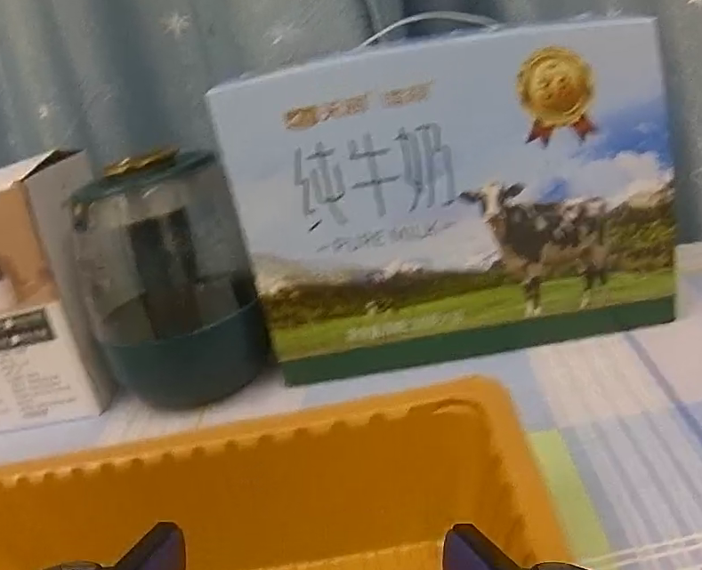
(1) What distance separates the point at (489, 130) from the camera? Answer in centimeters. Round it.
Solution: 38 centimeters.
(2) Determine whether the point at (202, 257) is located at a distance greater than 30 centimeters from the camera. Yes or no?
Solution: Yes.
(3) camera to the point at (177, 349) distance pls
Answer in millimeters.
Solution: 420 millimeters.
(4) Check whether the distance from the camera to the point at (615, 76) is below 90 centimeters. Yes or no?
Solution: Yes.
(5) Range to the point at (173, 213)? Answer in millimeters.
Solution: 409 millimeters.
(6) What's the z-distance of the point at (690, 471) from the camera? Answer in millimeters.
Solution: 287 millimeters.
